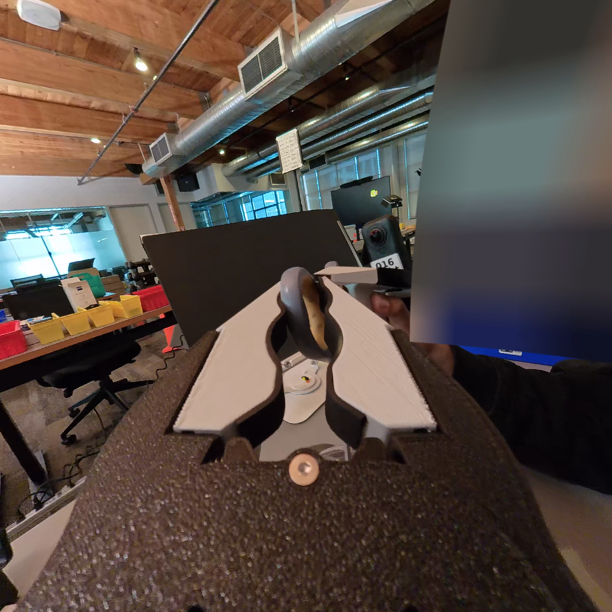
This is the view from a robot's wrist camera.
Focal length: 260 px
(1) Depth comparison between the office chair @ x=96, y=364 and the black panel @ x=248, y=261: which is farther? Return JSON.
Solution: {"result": "office chair"}
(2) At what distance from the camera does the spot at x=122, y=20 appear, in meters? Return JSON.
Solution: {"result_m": 2.41}
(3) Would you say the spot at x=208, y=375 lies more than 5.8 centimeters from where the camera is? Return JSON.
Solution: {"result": true}
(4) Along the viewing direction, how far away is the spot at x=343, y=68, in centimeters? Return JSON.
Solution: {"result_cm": 378}
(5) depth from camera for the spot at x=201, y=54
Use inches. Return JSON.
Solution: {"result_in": 117}
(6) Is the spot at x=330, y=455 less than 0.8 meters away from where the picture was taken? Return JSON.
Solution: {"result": true}
